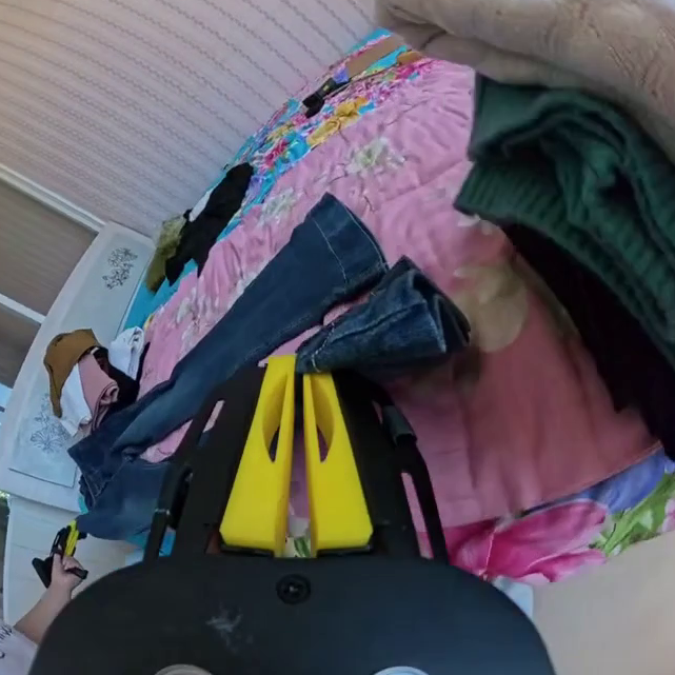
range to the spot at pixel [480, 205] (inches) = 7.1
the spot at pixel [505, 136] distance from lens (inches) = 5.2
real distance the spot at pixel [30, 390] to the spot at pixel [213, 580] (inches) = 72.2
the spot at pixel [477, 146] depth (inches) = 6.5
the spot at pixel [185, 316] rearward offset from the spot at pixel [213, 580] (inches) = 31.2
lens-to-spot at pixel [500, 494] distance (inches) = 7.8
